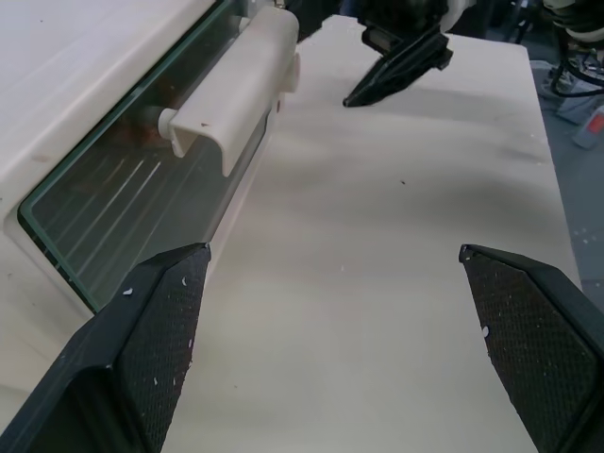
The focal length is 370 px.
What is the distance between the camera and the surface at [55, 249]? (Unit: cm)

Approx. 13.2 cm.

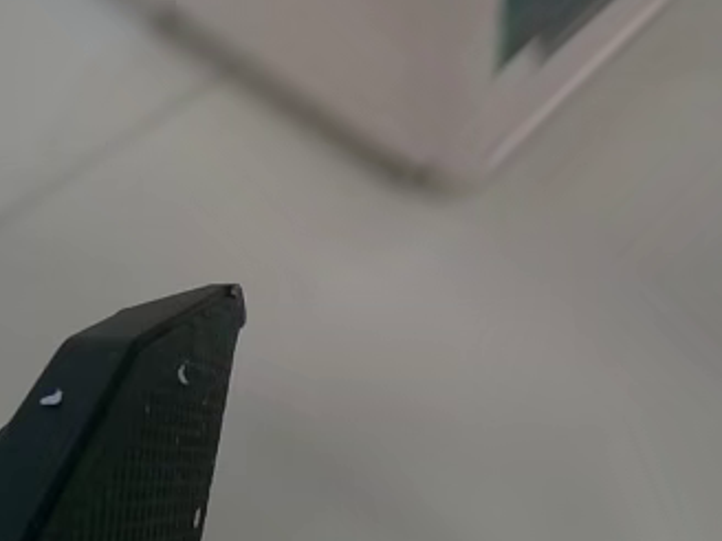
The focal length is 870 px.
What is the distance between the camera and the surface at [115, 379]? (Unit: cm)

Approx. 7.4 cm.

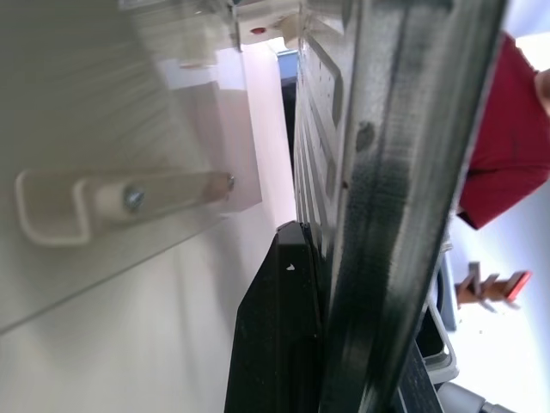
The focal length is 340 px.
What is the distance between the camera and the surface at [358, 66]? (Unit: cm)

Approx. 4.4 cm.

